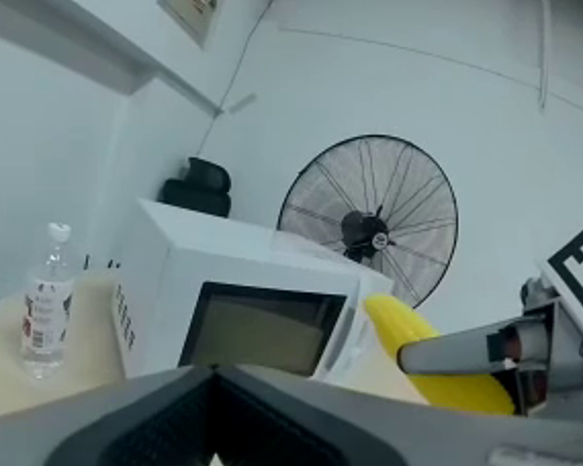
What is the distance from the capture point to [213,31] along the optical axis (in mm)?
1372

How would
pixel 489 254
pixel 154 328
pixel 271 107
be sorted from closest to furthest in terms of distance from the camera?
pixel 154 328 < pixel 489 254 < pixel 271 107

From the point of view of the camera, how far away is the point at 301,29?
173.7cm

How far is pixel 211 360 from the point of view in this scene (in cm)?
40.7

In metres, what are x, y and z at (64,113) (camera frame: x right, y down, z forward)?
(-0.798, -0.441, 0.861)

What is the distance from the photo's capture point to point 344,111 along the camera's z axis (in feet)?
5.637

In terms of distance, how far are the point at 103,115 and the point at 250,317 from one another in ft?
3.661

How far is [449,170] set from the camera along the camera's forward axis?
1.629 metres

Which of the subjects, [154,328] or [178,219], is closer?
[154,328]

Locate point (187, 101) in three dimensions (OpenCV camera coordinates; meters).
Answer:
(-0.507, -0.680, 1.422)

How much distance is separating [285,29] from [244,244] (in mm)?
1825

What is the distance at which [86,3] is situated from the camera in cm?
64.3

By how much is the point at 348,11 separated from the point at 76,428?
2.200 m

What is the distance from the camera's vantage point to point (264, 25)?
175.8cm

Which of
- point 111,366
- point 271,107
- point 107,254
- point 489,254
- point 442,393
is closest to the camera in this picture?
point 442,393

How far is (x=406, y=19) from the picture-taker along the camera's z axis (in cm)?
164.4

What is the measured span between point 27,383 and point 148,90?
47.66 inches

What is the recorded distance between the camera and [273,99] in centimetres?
177.0

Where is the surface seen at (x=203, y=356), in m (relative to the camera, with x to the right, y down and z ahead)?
(-0.114, 0.172, 0.395)

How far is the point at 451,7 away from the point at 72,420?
2339 millimetres

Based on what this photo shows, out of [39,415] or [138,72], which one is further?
[138,72]

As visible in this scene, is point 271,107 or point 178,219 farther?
point 271,107

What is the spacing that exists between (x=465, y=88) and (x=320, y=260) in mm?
1661
